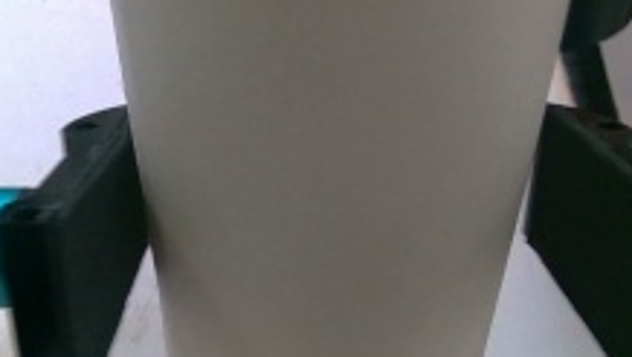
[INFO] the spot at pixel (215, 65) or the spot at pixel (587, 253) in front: The spot at pixel (215, 65).
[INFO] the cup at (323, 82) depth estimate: 6.7 centimeters.
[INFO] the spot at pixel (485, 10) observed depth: 6.6 centimeters.
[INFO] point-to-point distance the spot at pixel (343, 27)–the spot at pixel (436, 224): 2.9 centimeters.
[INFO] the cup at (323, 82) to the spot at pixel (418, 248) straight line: 2.6 centimeters.
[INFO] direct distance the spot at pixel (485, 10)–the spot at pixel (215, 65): 3.0 centimeters.
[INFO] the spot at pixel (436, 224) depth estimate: 8.0 centimeters.
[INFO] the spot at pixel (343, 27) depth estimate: 6.4 centimeters.
